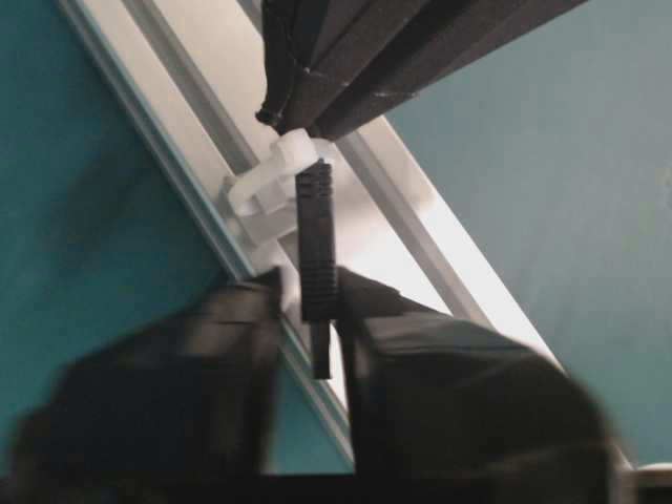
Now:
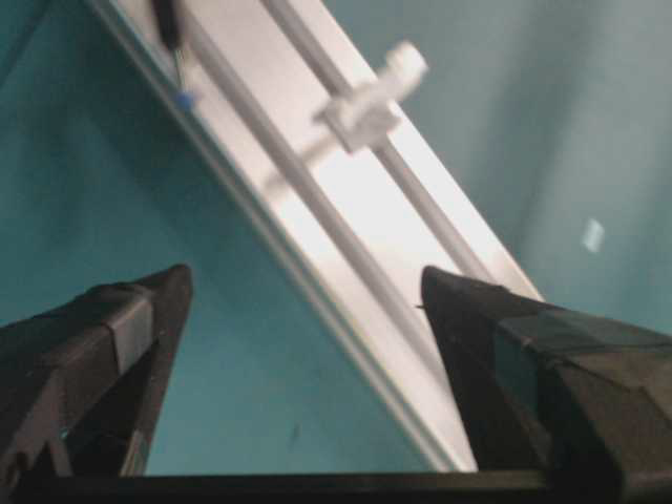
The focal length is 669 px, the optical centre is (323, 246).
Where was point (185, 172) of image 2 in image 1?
out of view
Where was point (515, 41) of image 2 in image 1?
out of view
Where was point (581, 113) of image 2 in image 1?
out of view
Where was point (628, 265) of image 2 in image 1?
out of view
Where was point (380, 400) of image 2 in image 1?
out of view
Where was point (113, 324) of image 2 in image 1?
on the gripper
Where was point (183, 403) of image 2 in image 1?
out of view
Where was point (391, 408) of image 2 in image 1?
out of view
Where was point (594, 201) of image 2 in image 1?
out of view
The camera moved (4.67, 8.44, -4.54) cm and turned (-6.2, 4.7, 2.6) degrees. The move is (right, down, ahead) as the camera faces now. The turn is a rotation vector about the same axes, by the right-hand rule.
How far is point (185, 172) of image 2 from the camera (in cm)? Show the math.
In image 1: out of view, so can't triangulate
Estimated depth ≈ 23.0 cm
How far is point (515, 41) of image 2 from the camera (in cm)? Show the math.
In image 1: out of view, so can't triangulate
Estimated depth ≈ 27.8 cm
